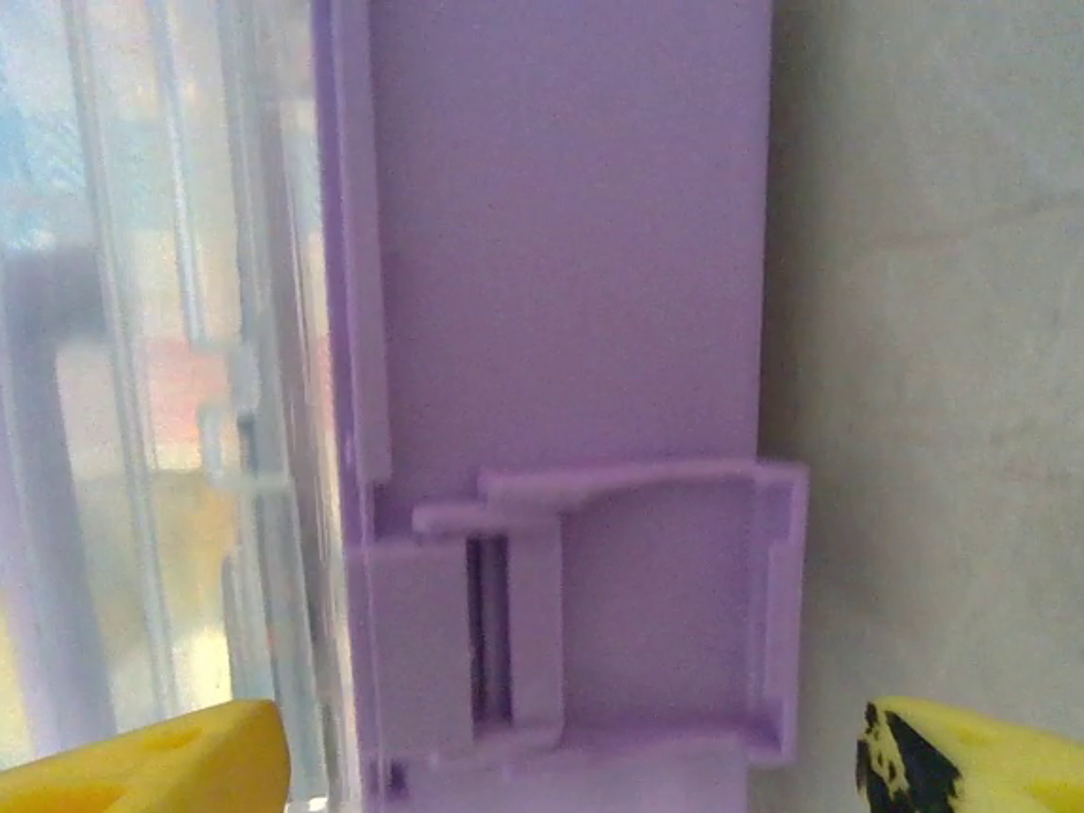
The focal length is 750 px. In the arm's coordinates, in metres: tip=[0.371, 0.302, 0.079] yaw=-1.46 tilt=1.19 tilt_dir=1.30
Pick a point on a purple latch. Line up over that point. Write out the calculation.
Purple latch: pixel (587, 605)
Where the gripper would land: (933, 658)
Gap right in the picture ≈ -0.016 m
Gap up in the picture ≈ 0.011 m
Picture right, in the arm's axes = (cos(yaw), sin(yaw)) = (cos(-1.46), sin(-1.46)) = (0.111, -0.994)
Picture up, in the arm's axes = (-sin(yaw), cos(yaw)) = (0.994, 0.111)
Move = gap right × picture right + gap up × picture up = -0.016 × (0.111, -0.994) + 0.011 × (0.994, 0.111) = (0.009, 0.017) m
Goal = tip + move = (0.371, 0.302) + (0.009, 0.017) = (0.380, 0.319) m
Distance to move = √(0.009² + 0.017²) = 0.019 m
Already lined up (within 0.02 m)? 0.019 < 0.02, so yes
